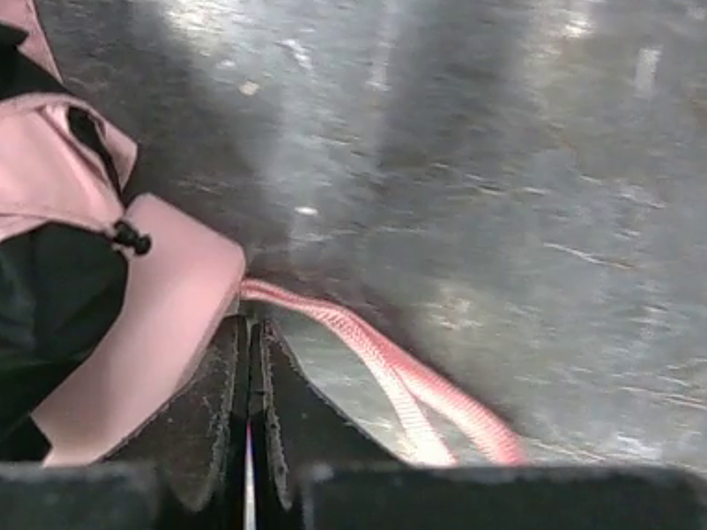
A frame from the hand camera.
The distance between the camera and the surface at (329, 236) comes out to 142 millimetres.
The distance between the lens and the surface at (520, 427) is 159 millimetres.
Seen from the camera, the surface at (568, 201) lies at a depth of 134 millimetres.
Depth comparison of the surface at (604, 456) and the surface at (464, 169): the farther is the surface at (604, 456).
